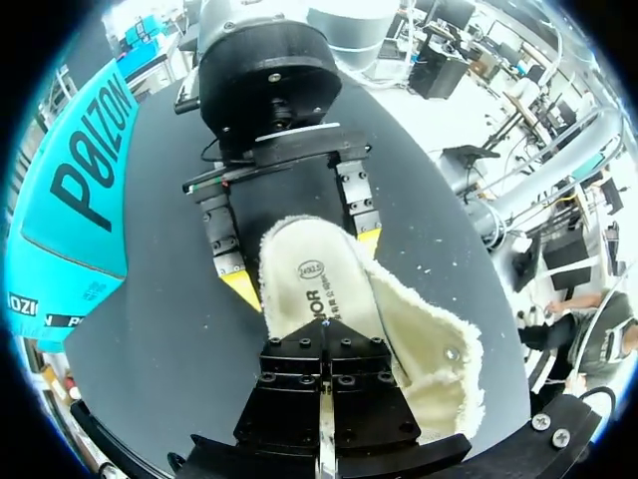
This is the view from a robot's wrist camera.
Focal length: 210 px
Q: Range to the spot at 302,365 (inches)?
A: 2.9 in
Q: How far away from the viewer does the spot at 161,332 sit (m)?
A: 0.142 m
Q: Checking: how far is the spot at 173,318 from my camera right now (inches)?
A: 5.9 in
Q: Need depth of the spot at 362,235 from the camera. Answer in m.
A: 0.148 m
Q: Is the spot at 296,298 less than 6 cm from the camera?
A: no
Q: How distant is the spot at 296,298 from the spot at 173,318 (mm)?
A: 127 mm
